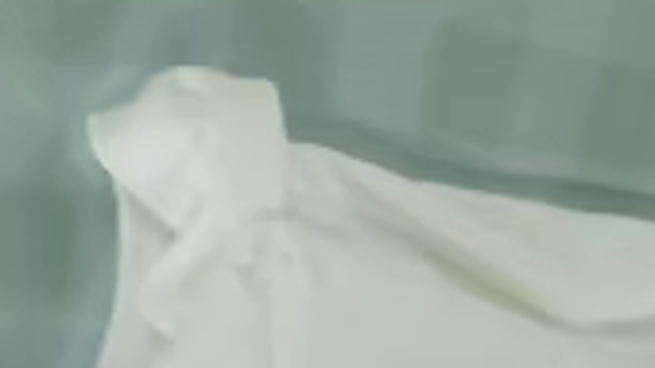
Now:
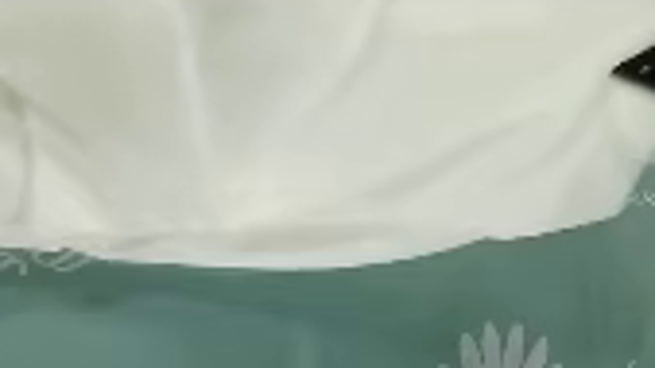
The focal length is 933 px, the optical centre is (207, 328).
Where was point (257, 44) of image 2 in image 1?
out of view
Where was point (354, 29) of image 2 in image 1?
out of view
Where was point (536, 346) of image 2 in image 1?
out of view
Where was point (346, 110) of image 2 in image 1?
out of view
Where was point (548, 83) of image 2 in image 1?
out of view
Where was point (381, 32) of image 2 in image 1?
out of view
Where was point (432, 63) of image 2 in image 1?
out of view
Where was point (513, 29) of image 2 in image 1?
out of view
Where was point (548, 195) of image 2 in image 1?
out of view
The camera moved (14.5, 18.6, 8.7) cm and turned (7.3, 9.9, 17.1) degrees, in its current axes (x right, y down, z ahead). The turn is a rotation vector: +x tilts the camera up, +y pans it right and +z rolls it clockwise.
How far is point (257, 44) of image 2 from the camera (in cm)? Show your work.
Same point in image 1: out of view, so can't triangulate
Depth by eye ≈ 37.1 cm
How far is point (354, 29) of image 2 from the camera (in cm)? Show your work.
Same point in image 1: out of view, so can't triangulate
Depth by eye ≈ 40.0 cm
